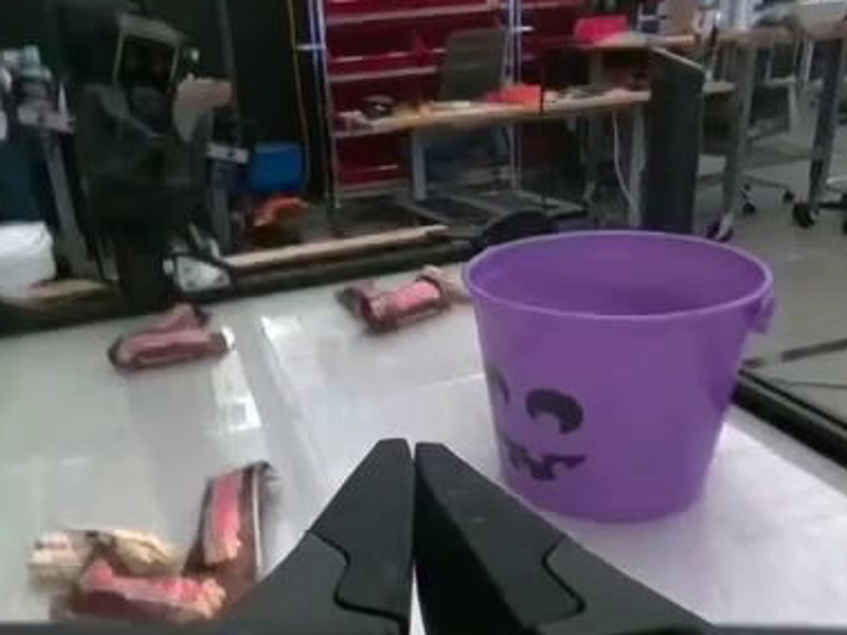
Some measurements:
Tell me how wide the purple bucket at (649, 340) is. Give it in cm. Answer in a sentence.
For the purple bucket at (649, 340), the width is 11.4 cm.

